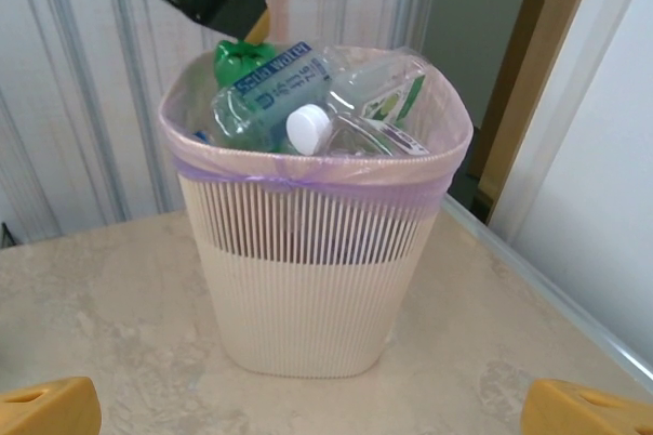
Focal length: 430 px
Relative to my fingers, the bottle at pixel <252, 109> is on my left.
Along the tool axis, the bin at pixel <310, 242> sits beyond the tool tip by 9.2 in.
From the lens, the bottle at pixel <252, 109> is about 13.9 in away.
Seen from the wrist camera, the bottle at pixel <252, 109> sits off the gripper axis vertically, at 0.5 in up.
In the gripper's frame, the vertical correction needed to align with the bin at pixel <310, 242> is 3.1 in down.
